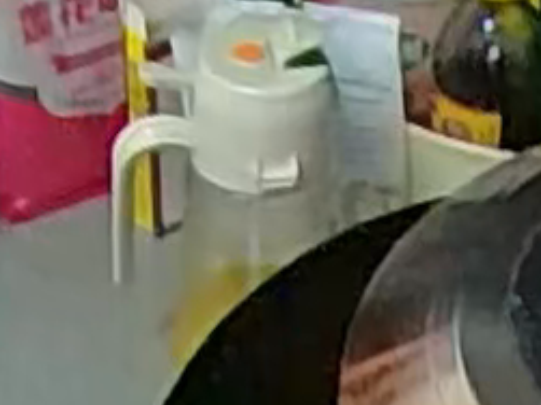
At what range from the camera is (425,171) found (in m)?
0.78

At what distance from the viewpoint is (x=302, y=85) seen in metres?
0.67

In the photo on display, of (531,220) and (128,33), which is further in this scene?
(128,33)

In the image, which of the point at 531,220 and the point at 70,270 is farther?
the point at 70,270

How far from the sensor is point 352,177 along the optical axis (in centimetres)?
79.6

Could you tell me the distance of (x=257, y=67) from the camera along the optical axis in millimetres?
685

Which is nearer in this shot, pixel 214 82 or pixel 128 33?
pixel 214 82

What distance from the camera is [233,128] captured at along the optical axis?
26.52 inches

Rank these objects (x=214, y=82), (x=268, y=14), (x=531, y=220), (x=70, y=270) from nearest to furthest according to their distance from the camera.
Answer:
(x=531, y=220) < (x=214, y=82) < (x=268, y=14) < (x=70, y=270)

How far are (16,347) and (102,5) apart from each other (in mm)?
179

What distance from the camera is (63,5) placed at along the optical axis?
0.84m

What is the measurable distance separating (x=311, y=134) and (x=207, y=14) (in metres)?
0.15

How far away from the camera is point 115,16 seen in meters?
0.84

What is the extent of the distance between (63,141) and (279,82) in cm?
21.0

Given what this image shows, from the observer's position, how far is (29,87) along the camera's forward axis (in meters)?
0.84

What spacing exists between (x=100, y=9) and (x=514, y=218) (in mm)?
372

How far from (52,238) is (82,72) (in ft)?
0.29

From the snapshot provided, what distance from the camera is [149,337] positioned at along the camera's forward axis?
0.81 m

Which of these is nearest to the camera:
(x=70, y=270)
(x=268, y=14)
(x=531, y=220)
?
(x=531, y=220)

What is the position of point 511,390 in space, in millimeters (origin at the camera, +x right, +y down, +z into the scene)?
(69, 54, 457)

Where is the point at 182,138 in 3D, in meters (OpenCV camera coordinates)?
(-0.037, -0.027, 0.694)

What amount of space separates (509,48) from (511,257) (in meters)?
0.26

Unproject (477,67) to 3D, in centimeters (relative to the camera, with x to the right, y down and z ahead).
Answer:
(9.9, -6.5, 76.5)
